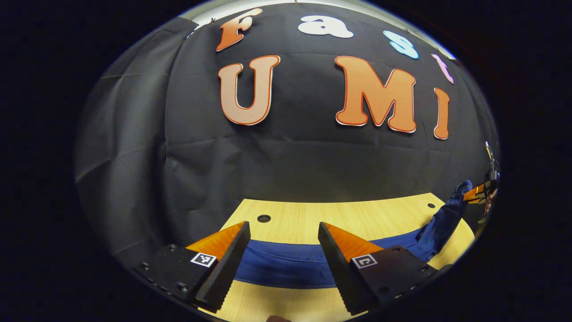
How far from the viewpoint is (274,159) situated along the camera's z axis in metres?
0.615

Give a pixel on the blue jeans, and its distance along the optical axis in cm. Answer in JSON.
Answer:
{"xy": [286, 264], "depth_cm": 34.1}

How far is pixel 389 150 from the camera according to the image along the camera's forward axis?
1.748 ft

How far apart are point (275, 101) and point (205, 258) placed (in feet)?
1.806

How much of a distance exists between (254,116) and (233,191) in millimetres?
464

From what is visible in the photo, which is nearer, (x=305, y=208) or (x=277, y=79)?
(x=277, y=79)

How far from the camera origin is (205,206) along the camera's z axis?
709 mm

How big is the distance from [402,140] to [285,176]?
23.80 inches

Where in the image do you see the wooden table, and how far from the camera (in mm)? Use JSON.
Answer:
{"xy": [357, 219], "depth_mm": 556}

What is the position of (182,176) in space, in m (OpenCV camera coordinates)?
(-0.555, 0.078, 0.634)

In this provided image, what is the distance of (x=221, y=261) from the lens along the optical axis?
69 mm

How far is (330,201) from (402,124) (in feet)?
1.852

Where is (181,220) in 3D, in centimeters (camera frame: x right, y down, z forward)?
(-60.2, 37.2, 60.7)

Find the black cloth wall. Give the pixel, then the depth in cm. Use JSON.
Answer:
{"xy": [286, 165], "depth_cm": 62.1}

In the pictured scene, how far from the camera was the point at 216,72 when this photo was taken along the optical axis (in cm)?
48.1

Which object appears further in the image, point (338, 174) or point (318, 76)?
point (338, 174)

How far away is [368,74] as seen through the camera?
1.280 feet

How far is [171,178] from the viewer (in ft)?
1.908

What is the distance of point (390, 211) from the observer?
56.6cm

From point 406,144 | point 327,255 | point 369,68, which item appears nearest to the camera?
point 327,255
